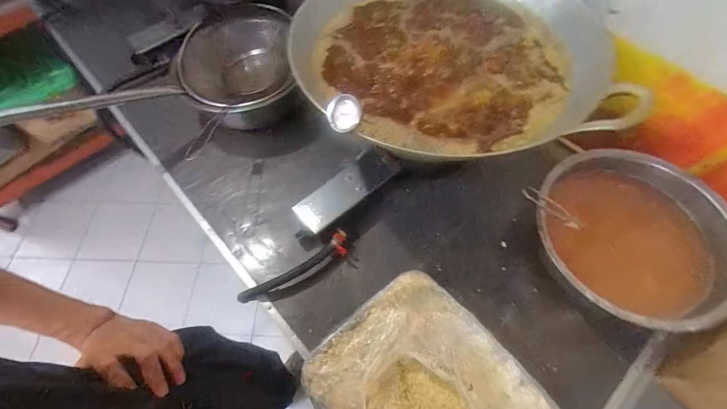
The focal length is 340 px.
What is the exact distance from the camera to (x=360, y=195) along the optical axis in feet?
2.353

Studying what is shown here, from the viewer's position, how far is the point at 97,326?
1.406ft

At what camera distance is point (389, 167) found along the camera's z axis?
2.406 feet

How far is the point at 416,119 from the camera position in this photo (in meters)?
0.567

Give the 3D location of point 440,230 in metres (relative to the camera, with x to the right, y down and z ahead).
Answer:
(0.164, 0.057, 0.731)

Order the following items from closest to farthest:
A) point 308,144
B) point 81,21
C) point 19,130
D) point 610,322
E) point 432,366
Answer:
point 432,366 → point 610,322 → point 308,144 → point 81,21 → point 19,130

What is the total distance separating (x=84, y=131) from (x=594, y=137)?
192.4cm

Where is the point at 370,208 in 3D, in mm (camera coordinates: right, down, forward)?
(15, 9, 712)

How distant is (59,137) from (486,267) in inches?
72.80

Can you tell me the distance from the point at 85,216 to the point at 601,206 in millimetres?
2127

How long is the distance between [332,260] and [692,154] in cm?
81.0

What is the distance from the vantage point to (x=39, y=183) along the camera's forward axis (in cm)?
159.8

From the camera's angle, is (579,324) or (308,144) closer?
(579,324)

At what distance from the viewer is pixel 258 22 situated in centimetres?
84.6

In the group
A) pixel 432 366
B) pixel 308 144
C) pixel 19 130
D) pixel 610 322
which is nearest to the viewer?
pixel 432 366

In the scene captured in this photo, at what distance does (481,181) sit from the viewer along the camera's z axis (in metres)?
0.732

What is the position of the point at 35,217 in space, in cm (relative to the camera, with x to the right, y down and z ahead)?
(-164.3, 6.3, 170.7)

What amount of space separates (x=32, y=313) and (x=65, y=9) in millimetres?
1093

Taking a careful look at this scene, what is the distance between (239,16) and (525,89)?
2.371ft

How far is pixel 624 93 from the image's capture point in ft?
1.618

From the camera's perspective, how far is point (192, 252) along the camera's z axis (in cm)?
153.6

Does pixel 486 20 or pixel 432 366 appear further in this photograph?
pixel 486 20
